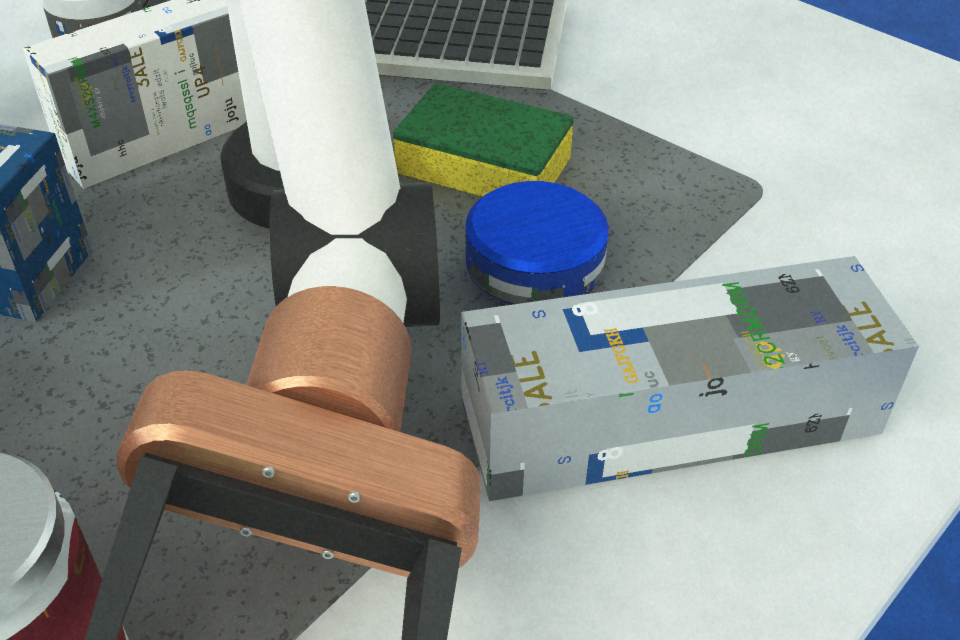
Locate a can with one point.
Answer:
[535,242]

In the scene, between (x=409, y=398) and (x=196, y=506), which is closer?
(x=196, y=506)

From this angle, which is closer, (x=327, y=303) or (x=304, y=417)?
(x=304, y=417)

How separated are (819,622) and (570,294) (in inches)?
9.01

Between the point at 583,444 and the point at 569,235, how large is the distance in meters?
0.15

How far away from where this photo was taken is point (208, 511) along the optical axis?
41.1cm

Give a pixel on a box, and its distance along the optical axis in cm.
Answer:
(679, 374), 50.0 cm

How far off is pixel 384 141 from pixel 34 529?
0.25m

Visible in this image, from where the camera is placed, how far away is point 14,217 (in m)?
0.58

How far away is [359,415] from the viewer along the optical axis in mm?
439

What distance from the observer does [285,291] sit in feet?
1.72

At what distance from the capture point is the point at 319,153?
0.51 m

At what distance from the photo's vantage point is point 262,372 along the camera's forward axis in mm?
445

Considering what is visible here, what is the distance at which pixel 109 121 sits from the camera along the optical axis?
2.267 ft

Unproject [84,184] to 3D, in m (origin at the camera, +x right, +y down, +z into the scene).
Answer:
(-0.261, -0.089, 0.705)

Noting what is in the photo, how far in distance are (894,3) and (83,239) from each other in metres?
2.13

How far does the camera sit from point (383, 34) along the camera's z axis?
822 mm

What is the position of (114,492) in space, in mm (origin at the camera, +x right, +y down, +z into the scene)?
(-182, 86, 531)

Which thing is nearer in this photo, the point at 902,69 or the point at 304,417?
the point at 304,417
